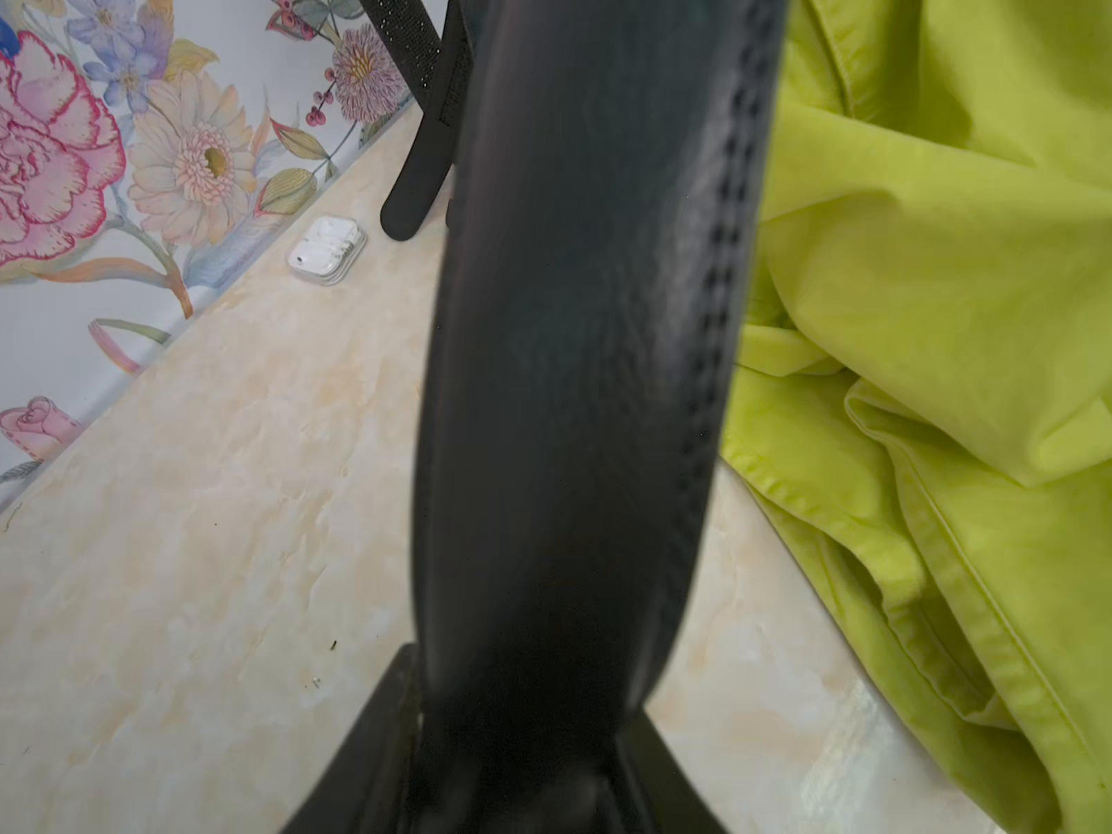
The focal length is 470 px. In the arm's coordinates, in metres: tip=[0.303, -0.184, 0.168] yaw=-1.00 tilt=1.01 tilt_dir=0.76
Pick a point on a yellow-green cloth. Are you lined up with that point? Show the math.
Yellow-green cloth: pixel (952, 427)
Going straight down, the gripper lands at: (597, 681)
Gap right in the image ≈ 0.144 m
Gap up in the image ≈ 0.075 m
Image right, in the arm's axes = (cos(yaw), sin(yaw)) = (cos(-1.00), sin(-1.00)) = (0.540, -0.841)
Image up, in the arm's axes = (-sin(yaw), cos(yaw)) = (0.841, 0.540)
Move = gap right × image right + gap up × image up = 0.144 × (0.540, -0.841) + 0.075 × (0.841, 0.540) = (0.141, -0.081) m
New position = tip + move = (0.303, -0.184) + (0.141, -0.081) = (0.444, -0.265) m
Distance to move = √(0.141² + (-0.081)²) = 0.163 m
Lined up (within 0.02 m)? 0.163 ≥ 0.02, so no
